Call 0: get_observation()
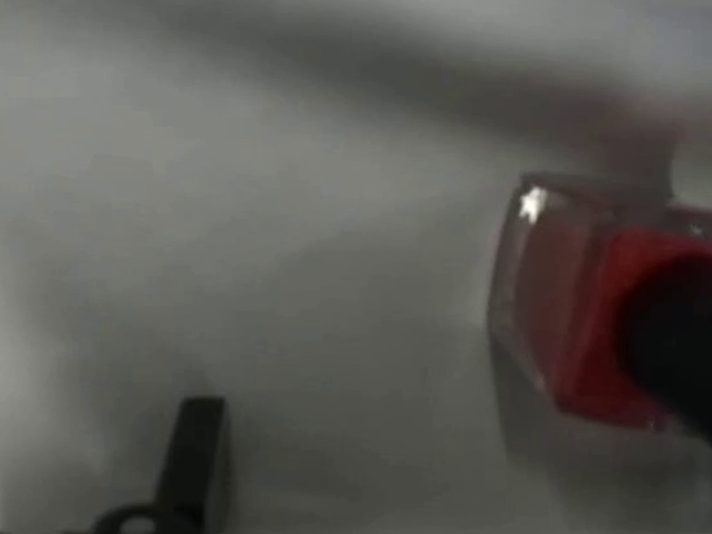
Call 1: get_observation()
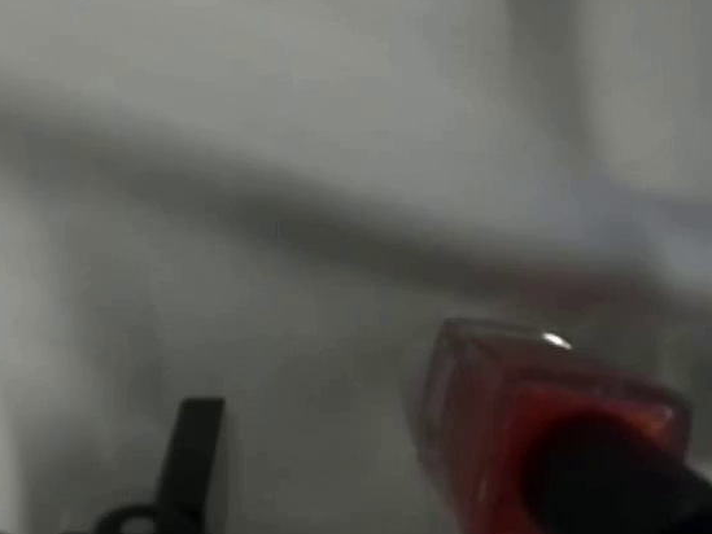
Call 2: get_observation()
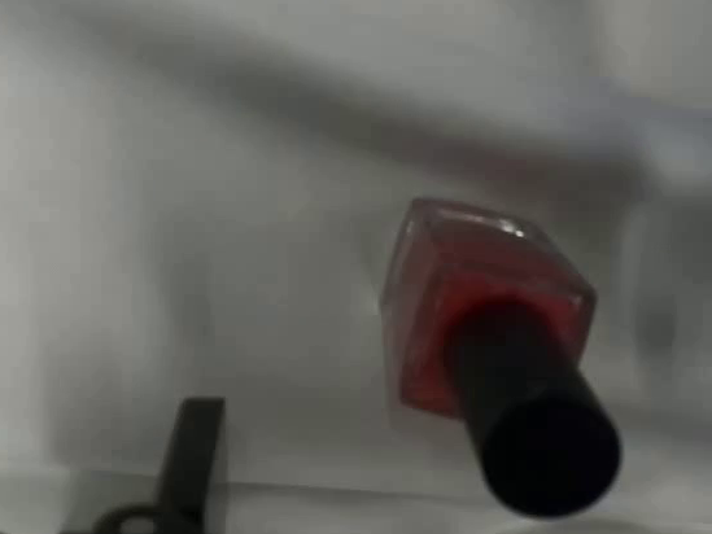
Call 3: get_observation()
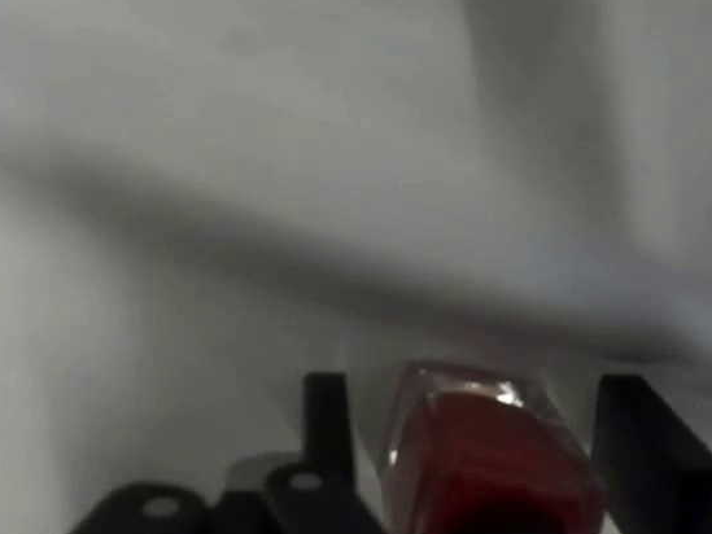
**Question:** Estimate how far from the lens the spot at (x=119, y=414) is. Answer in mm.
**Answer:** The spot at (x=119, y=414) sits about 175 mm away.

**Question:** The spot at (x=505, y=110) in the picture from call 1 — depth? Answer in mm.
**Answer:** The depth is 157 mm.

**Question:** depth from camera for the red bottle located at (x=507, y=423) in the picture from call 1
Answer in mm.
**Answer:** Looks like 135 mm.

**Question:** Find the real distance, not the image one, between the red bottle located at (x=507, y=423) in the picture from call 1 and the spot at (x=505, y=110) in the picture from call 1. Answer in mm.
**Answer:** ~52 mm

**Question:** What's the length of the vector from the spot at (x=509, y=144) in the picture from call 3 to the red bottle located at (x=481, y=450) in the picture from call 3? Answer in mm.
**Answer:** My estimate is 55 mm.

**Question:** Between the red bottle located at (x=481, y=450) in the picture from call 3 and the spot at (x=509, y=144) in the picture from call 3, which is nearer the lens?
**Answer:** Should be the red bottle located at (x=481, y=450) in the picture from call 3.

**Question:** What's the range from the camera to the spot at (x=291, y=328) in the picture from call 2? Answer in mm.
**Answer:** Approximately 192 mm.

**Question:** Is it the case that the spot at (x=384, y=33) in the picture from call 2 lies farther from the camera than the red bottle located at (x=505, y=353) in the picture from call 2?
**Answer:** yes

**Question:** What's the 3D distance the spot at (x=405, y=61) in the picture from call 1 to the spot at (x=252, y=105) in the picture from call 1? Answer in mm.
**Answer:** Best guess: 25 mm.

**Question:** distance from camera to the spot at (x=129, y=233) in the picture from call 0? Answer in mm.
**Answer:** I'd say 150 mm.

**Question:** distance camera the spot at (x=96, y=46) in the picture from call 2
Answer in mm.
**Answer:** It's 175 mm away.

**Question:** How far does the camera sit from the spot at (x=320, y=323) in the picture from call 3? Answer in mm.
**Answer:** Approximately 172 mm.

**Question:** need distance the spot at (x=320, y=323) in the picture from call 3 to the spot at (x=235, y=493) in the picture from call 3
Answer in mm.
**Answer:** I get 50 mm.

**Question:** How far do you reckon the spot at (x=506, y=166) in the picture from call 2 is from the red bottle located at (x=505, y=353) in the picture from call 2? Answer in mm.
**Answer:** Around 62 mm.

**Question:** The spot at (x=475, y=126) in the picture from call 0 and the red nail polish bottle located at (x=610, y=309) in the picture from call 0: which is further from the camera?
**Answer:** The spot at (x=475, y=126) in the picture from call 0 sits farther back.

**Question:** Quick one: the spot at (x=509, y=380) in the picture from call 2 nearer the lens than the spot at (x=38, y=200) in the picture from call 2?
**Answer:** yes

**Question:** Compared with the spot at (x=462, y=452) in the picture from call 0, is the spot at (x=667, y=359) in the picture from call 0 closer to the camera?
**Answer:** yes

